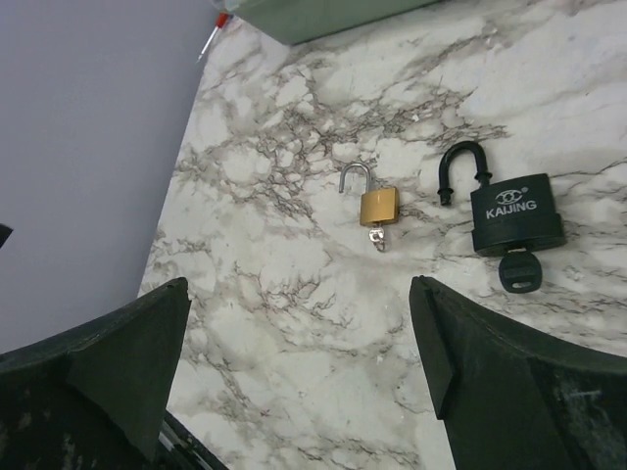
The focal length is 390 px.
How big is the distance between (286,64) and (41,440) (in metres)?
0.531

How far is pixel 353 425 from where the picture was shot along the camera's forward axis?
332 mm

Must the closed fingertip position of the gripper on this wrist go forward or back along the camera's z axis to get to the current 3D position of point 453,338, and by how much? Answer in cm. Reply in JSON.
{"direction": "back", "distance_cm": 4.1}

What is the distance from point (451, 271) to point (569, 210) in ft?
0.305

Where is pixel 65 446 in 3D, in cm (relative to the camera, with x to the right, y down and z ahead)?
(-5.0, 4.2, 7.6)

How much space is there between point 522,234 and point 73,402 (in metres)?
0.256

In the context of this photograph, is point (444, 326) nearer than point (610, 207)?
Yes

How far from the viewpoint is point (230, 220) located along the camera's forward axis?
1.714 feet

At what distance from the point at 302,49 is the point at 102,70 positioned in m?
0.354

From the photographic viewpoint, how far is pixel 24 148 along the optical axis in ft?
1.848

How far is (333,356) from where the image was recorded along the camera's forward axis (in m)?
0.362

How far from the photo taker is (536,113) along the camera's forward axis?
29.1cm

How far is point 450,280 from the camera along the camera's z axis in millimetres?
306

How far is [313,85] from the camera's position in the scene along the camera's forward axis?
0.476 m

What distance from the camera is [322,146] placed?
1.437 feet

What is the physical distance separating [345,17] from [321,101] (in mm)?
93

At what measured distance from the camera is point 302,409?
0.372 m

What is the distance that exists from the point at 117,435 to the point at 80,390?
0.022 m

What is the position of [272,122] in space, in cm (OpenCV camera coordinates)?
(-5.8, -15.4, 51.3)

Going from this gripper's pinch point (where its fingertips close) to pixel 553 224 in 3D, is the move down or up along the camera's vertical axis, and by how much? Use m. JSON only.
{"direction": "up", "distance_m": 0.028}

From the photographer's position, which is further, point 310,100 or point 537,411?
point 310,100

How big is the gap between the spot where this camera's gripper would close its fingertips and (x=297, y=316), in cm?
26.2

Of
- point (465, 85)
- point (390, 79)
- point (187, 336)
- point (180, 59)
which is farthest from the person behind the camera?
point (180, 59)

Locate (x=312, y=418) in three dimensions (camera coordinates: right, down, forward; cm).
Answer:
(-0.4, 17.1, 36.2)

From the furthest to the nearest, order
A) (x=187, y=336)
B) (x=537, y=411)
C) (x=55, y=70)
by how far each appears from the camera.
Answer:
(x=55, y=70) → (x=187, y=336) → (x=537, y=411)

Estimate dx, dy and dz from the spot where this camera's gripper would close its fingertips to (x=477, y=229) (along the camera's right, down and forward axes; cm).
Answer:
(12.2, -2.5, 12.6)
